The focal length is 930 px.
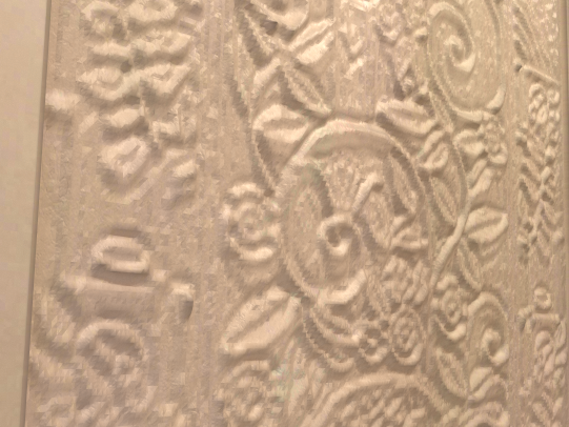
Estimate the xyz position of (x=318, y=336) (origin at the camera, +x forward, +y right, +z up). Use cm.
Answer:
(103, 4, -13)

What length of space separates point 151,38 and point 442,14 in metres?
0.55

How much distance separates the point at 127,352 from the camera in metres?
0.83

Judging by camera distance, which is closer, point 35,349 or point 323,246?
point 35,349

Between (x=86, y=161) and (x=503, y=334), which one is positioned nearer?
(x=86, y=161)

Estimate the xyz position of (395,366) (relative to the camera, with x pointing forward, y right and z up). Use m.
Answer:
(1.15, 0.14, -0.19)

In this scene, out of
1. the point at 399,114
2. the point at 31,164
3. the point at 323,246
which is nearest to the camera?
the point at 31,164

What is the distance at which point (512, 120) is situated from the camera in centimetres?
143

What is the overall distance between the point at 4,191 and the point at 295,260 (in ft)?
1.23

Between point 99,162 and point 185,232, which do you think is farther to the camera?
point 185,232

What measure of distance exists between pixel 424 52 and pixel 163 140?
499 mm

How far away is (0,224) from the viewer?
71 centimetres

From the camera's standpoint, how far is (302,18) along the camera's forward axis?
3.42ft

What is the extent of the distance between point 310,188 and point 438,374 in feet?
1.12

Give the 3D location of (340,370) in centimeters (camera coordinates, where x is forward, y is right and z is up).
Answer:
(105, 6, -18)

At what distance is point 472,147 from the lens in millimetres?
1327

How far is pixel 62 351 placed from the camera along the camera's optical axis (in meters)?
0.78

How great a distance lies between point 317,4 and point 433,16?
258 mm

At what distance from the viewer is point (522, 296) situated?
4.64 feet

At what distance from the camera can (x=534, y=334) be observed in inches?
56.7

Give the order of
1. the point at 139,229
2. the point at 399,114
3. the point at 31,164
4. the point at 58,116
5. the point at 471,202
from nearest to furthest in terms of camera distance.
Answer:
the point at 31,164 < the point at 58,116 < the point at 139,229 < the point at 399,114 < the point at 471,202

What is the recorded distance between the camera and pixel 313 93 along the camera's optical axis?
1053 mm

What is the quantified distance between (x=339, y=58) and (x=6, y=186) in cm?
49
